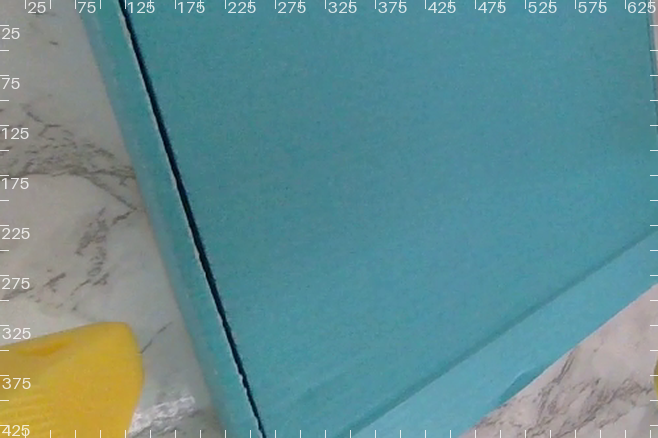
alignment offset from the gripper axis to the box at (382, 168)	5 millimeters to the left, then 12 millimeters up
